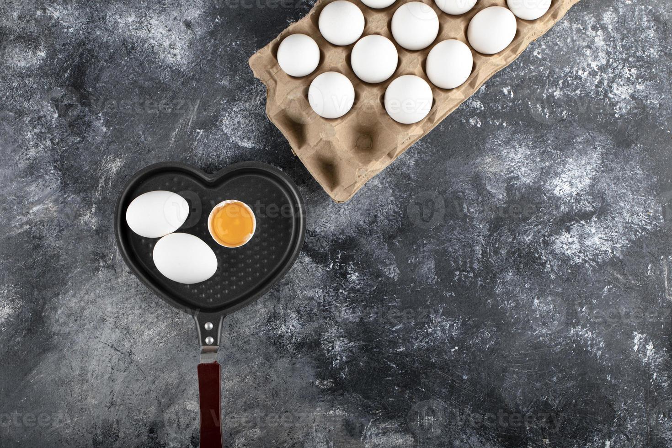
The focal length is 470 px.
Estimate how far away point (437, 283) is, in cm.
46.0
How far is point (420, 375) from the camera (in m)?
0.459
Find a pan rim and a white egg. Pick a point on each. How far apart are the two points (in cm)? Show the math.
Pan rim: at (211, 182), depth ≈ 41.6 cm
White egg: at (184, 258), depth ≈ 38.7 cm
Difference across the image ≈ 6.7 cm
Depth difference = 41.6 - 38.7 = 2.9 cm
Distance = √(difference across the image² + depth difference²) = √(6.7² + 2.9²) = 7.3 cm
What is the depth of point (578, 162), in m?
0.460
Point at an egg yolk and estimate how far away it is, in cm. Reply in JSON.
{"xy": [232, 224], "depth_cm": 41.3}
